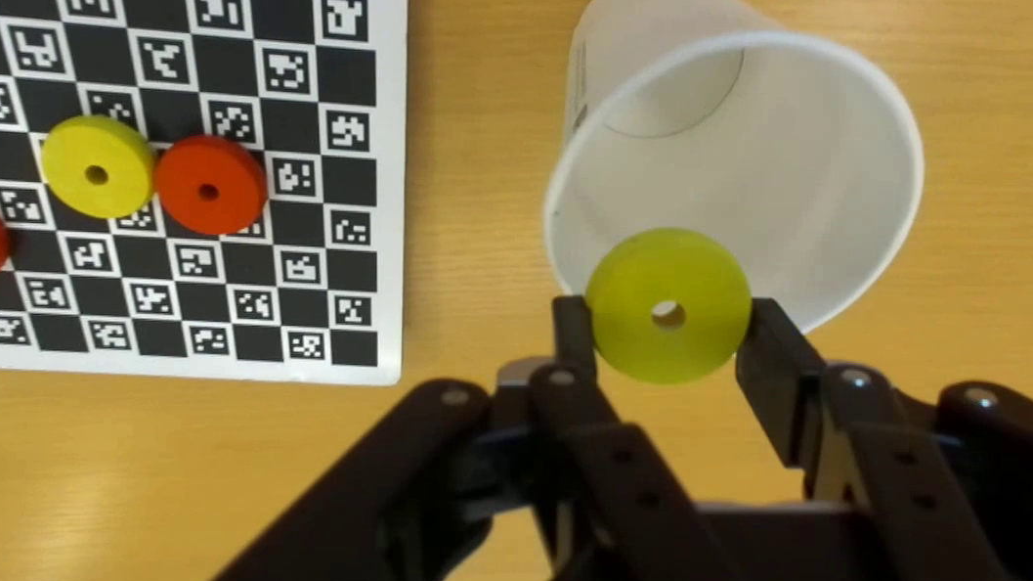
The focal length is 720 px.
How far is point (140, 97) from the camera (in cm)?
24.6
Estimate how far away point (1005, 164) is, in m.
0.290
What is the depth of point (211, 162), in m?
0.250
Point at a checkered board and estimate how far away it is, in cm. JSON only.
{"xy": [179, 15], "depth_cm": 23.2}
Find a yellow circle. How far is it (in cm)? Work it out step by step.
Pixel: (666, 289)
Edge pixels: (653, 230), (687, 381)
Apparent span = sqrt((687 - 653)^2 + (381 - 230)^2) = 155 px
True span: about 3.6 cm
Depth = focal length * true span / apparent span = 720 * 3.6 / 155 = 16.7 cm
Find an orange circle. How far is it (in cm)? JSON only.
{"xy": [209, 176], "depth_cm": 25.2}
